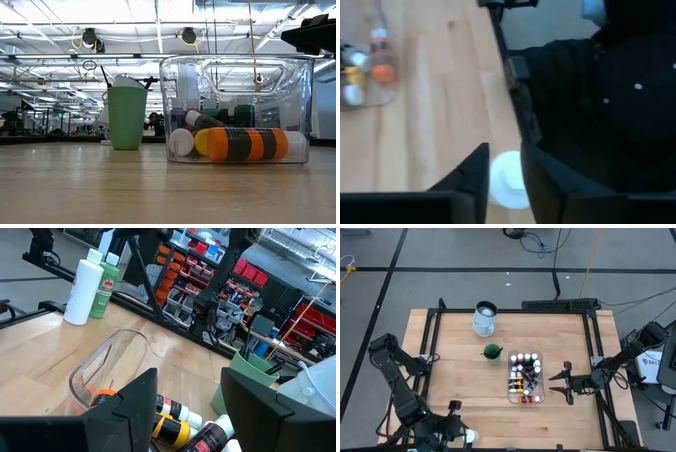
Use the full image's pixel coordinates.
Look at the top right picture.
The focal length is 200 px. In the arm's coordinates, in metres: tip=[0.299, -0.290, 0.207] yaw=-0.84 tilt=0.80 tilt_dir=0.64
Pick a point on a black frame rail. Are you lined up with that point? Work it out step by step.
Black frame rail: pixel (517, 93)
Where the gripper would land if lowered straight down: (479, 187)
Gap right in the picture ~ 0.062 m
Gap up in the picture ~ 0.147 m
Picture right, in the arm's axes = (cos(yaw), sin(yaw)) = (cos(-0.84), sin(-0.84)) = (0.667, -0.745)
Picture up, in the arm's axes = (-sin(yaw), cos(yaw)) = (0.745, 0.667)
Move = gap right * picture right + gap up * picture up = 0.062 * (0.667, -0.745) + 0.147 * (0.745, 0.667) = (0.151, 0.052) m
Target = tip + move = (0.299, -0.290) + (0.151, 0.052) = (0.450, -0.238) m
Length of the move = sqrt(0.151**2 + 0.052**2) = 0.160 m
Lined up (within 0.02 m)? 0.160 >= 0.02, so no
